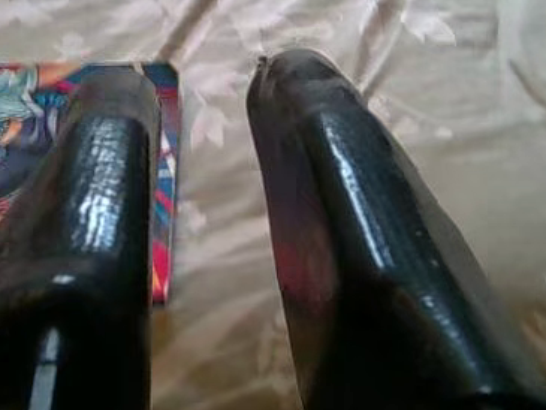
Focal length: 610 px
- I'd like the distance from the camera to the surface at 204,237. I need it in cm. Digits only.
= 33.6
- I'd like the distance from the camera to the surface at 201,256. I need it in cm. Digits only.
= 33.1
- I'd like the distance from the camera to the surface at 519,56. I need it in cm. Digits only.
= 41.2
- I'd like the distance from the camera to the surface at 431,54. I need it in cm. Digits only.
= 40.7
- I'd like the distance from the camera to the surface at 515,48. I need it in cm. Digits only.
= 41.5
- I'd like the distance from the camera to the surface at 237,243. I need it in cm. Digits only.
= 33.6
